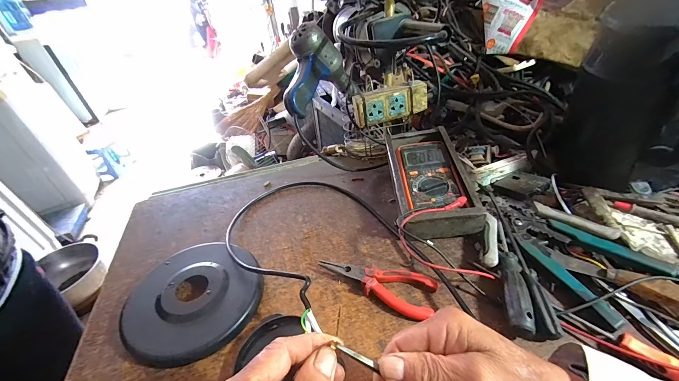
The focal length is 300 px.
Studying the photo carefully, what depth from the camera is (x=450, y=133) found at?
22.95 inches

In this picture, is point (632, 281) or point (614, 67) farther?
point (614, 67)

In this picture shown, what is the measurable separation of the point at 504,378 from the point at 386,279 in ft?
0.625

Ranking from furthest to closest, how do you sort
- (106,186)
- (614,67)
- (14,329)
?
(106,186) → (14,329) → (614,67)

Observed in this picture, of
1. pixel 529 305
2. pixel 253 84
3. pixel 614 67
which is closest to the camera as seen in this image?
pixel 529 305

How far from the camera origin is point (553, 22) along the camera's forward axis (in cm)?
61.8

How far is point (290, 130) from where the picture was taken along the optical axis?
6.328 feet

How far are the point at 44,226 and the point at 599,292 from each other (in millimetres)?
2079

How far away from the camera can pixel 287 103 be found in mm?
446

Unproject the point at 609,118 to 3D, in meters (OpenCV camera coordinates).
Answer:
(0.383, -0.103, 0.422)

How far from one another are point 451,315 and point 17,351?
76.9cm

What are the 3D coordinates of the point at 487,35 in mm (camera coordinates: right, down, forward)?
(317, -333, 636)

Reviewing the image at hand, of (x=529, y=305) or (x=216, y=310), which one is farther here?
(x=216, y=310)

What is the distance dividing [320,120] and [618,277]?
0.965m

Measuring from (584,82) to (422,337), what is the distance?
45.4 centimetres

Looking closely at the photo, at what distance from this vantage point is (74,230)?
5.332ft

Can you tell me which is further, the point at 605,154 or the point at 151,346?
the point at 605,154

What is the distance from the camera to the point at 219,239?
455 millimetres

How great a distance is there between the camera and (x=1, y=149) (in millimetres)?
1505

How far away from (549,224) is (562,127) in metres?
0.220

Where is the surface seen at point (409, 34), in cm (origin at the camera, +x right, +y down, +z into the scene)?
(11.3, -25.4, 48.1)

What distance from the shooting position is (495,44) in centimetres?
62.6

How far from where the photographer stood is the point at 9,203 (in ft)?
4.359
